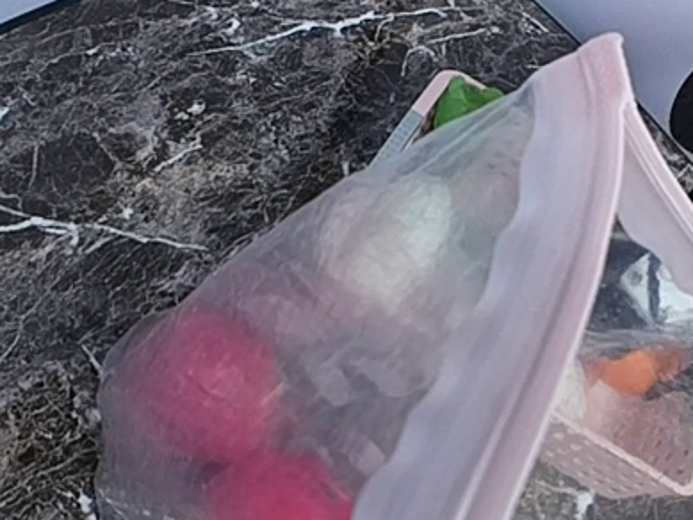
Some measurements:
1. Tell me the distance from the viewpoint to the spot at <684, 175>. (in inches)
24.2 inches
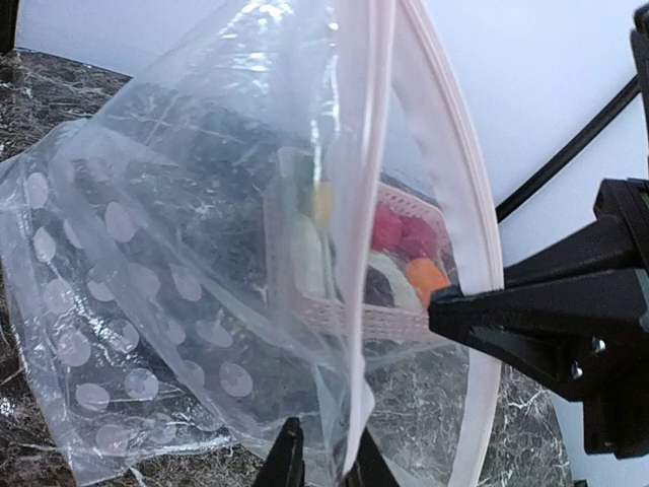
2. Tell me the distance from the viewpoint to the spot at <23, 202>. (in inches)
10.4 inches
